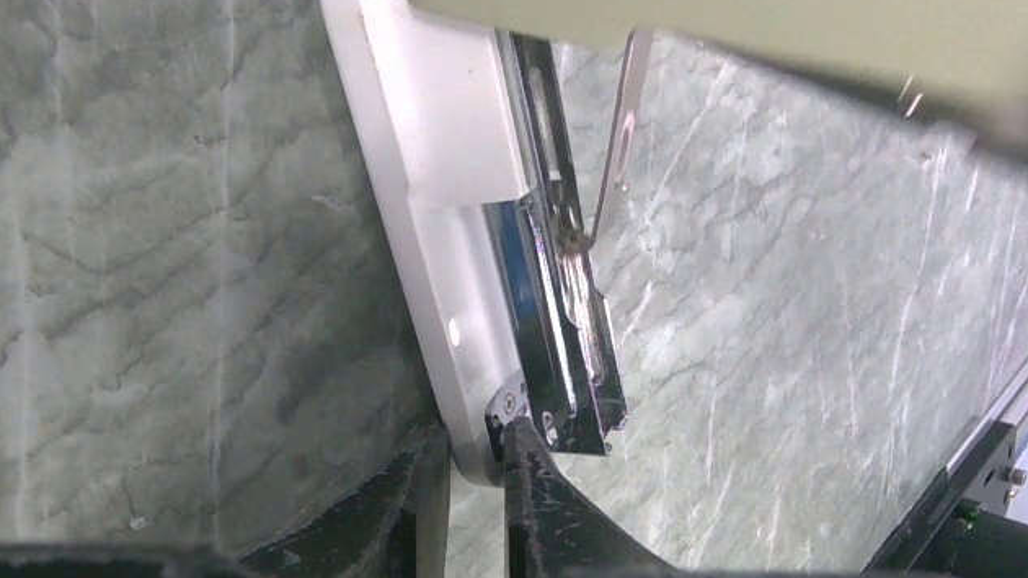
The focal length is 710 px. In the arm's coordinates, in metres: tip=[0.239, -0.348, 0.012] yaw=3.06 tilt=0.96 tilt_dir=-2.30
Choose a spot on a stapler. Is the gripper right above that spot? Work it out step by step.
Stapler: at (1004, 43)
Spot straight below the gripper: (452, 422)
Offset right in the image ≈ 0.002 m
Offset up in the image ≈ 0.062 m
Image right, in the arm's axes = (cos(yaw), sin(yaw)) = (cos(3.06), sin(3.06)) = (-0.997, 0.082)
Image up, in the arm's axes = (-sin(yaw), cos(yaw)) = (-0.082, -0.997)
Move = offset right × image right + offset up × image up = 0.002 × (-0.997, 0.082) + 0.062 × (-0.082, -0.997) = (-0.007, -0.062) m
Goal = tip + move = (0.239, -0.348) + (-0.007, -0.062) = (0.232, -0.410) m
Length of the move = √((-0.007)² + (-0.062)²) = 0.062 m
Lined up (within 0.02 m)? 0.062 ≥ 0.02, so no
